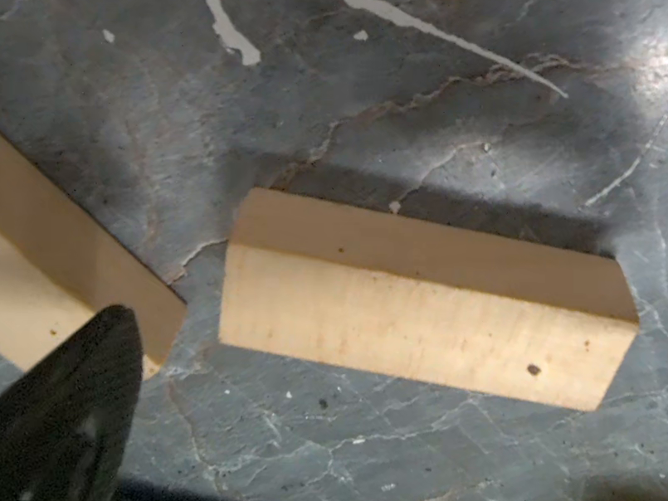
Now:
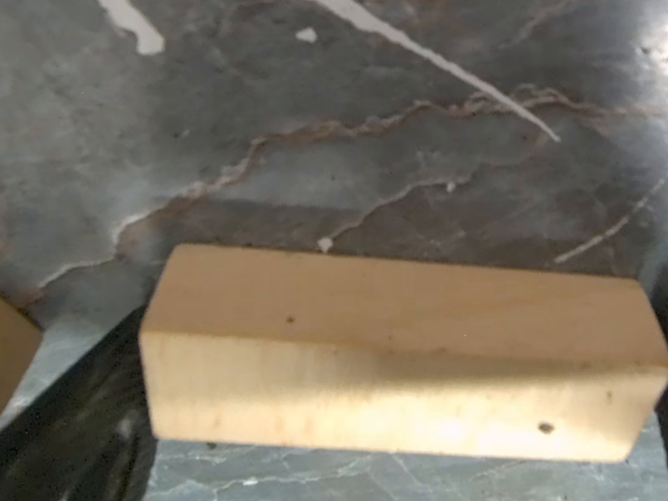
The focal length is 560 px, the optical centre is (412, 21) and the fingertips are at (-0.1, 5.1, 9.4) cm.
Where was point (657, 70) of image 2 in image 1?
[635, 28]
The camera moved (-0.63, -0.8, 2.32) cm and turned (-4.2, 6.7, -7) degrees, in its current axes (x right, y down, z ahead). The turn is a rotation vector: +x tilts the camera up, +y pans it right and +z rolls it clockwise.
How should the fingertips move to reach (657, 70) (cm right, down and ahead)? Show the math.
Same point in image 1: (635, 28)
Lens distortion: small
Without the rotation = (635, 28) rotated by (4.2, -6.7, 7) degrees = (562, 10)
Parallax in x = 562 - 657 = -95 px
Pixels from centre = 562 - 412 = 150 px
Depth = (focal length × move right - pixels from centre × move ahead) / parallax = (560 × (-0.63) - 150 × 2.32) / (-95) = (-352.8 - 348) / (-95) = -700.8 / (-95) = 7.4 cm
Right of the camera = (x - centre x) × depth / focal length = (657 - 412) × 7.4 / 560 = 3.2 cm
Down from the camera = (y - centre y) × depth / focal length = (70 - 21) × 7.4 / 560 = 0.6 cm
From the fingertips = (right, down, depth) - fingertips = (3.2, 0.6, 7.4) - (-0.1, 5.1, 9.4) = (3.3, -4.5, -2.0) cm
Between the fingers? no
